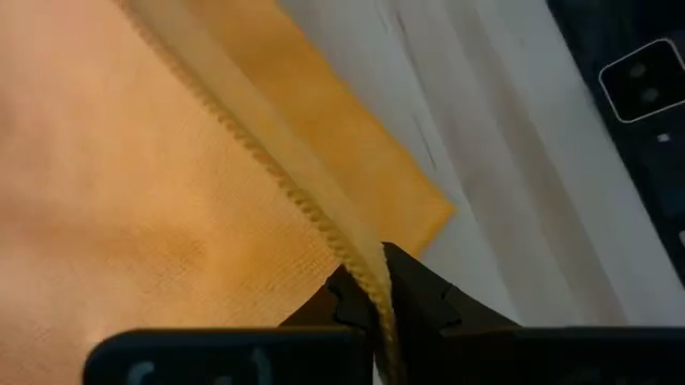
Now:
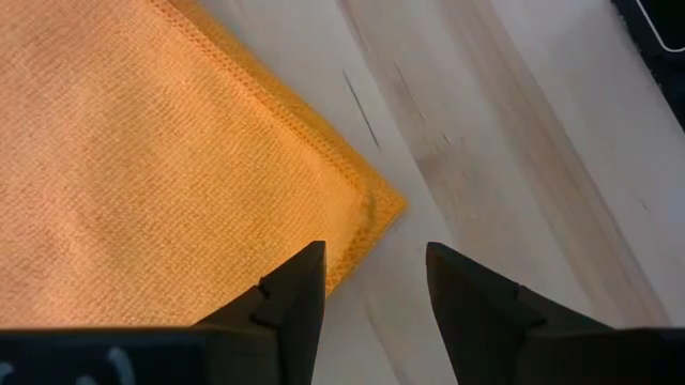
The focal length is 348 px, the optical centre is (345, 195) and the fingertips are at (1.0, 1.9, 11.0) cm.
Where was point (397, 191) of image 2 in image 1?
[448, 200]
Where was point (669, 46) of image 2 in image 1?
[623, 118]
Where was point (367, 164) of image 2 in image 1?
[429, 180]
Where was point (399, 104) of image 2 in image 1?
[449, 138]
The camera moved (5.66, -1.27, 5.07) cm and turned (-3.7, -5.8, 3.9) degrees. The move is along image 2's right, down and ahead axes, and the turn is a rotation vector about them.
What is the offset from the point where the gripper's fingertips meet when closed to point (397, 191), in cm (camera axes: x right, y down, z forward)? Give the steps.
Same point in image 1: (448, 200)
Lens distortion: small
With the camera's turn undone = (448, 200) rotated by (3.7, 5.8, -3.9) degrees = (487, 169)
Shift in x = 487 - 397 = 90 px
Pixels from centre = 487 - 345 = 142 px
Depth = (focal length * move right - pixels from centre * move ahead) / shift = (348 * 5.66 - 142 * 5.07) / 90 = (1969.68 - 719.94) / 90 = 1249.74 / 90 = 13.9 cm
Right of the camera = (x - centre x) * depth / focal length = (397 - 345) * 13.9 / 348 = 2.1 cm
Down from the camera = (y - centre y) * depth / focal length = (191 - 195) * 13.9 / 348 = -0.2 cm
From the fingertips = (right, down, depth) - fingertips = (2.1, -0.2, 13.9) - (1.0, 1.9, 11.0) = (1.1, -2.1, 2.9) cm
Would the fingertips close on that exact spot? no
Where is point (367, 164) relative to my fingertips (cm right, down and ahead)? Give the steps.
Same point in image 1: (429, 180)
Lens distortion: small
With the camera's turn undone = (429, 180) rotated by (3.7, 5.8, -3.9) degrees = (466, 149)
Shift in x = 466 - 367 = 99 px
Pixels from centre = 466 - 345 = 121 px
Depth = (focal length * move right - pixels from centre * move ahead) / shift = (348 * 5.66 - 121 * 5.07) / 99 = (1969.68 - 613.47) / 99 = 1356.21 / 99 = 13.7 cm
Right of the camera = (x - centre x) * depth / focal length = (367 - 345) * 13.7 / 348 = 0.9 cm
Down from the camera = (y - centre y) * depth / focal length = (164 - 195) * 13.7 / 348 = -1.2 cm
From the fingertips = (right, down, depth) - fingertips = (0.9, -1.2, 13.7) - (1.0, 1.9, 11.0) = (-0.1, -3.1, 2.7) cm
Would the fingertips close on that exact spot? no
